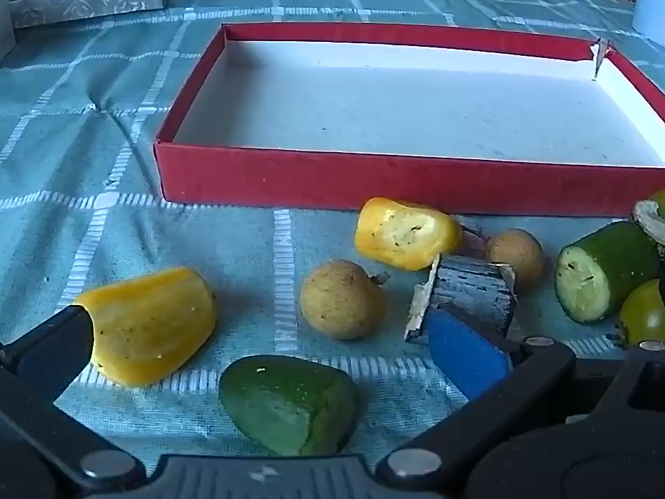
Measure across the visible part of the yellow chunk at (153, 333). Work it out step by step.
Actual size ≈ 3.6 cm
Edge pixels: (137, 277), (166, 376)
Apparent size = √((166 − 137)² + (376 − 277)²) = 103 px
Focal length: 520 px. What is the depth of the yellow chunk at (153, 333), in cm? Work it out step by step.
Depth = focal length × actual size / apparent size = 520 × 3.6 / 103 = 18.2 cm
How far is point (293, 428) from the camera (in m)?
0.131
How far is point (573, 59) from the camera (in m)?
0.372
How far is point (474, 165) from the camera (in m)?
0.228
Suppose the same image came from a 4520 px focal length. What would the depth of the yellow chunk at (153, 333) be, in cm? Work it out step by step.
Depth = focal length × actual size / apparent size = 4520 × 3.6 / 103 = 158.0 cm
